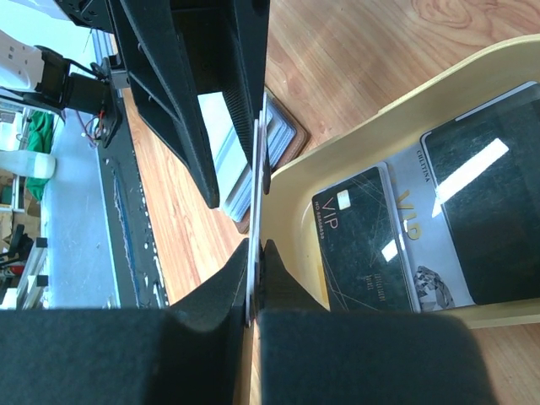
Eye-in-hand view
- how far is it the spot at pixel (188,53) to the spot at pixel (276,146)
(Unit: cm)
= 10.9
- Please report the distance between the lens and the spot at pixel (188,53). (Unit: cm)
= 18.0
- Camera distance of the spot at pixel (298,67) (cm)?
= 28.6
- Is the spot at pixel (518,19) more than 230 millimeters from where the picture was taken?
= no
